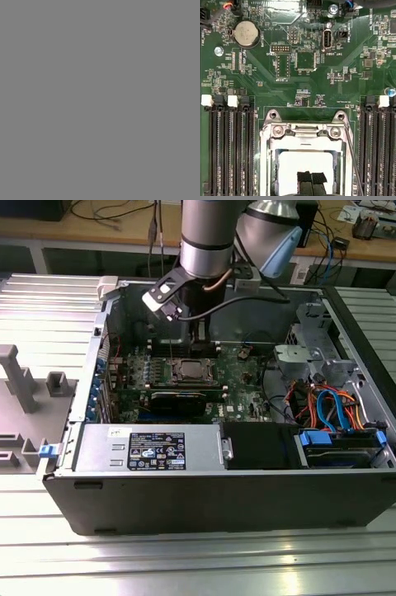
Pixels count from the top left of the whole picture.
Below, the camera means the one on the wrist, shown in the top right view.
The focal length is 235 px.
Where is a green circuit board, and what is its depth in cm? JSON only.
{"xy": [302, 76], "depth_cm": 19.4}
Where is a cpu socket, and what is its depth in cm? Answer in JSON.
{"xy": [302, 131], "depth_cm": 18.8}
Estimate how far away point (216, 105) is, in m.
0.18
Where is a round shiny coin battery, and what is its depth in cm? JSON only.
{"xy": [246, 34], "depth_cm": 18.8}
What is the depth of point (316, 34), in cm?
19.3
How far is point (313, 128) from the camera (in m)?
0.19
